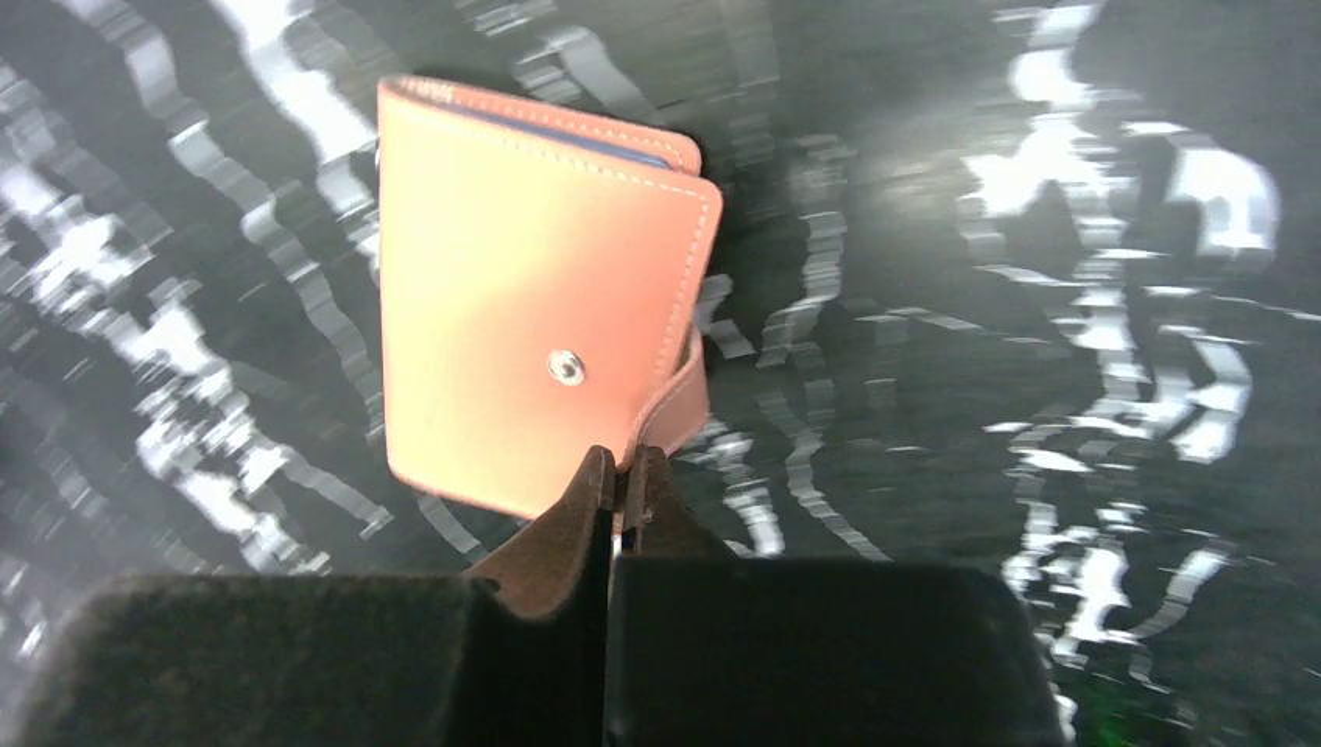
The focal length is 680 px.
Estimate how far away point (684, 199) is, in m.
0.140
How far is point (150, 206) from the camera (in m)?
0.184
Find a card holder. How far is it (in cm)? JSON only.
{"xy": [552, 206], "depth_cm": 14.5}
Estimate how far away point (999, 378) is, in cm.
16.4
